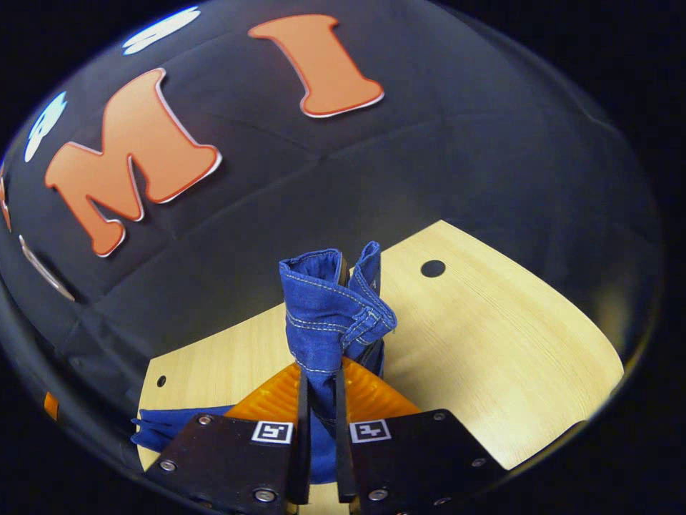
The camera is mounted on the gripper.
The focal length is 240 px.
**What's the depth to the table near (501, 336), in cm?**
The table near (501, 336) sits about 28.7 cm away.

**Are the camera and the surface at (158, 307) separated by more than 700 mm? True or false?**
false

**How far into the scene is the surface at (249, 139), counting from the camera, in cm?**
Approximately 30.7 cm.

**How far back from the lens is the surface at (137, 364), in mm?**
Estimated at 480 mm.

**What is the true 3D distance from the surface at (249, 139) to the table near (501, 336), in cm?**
~55.1 cm

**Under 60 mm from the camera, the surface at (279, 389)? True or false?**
false

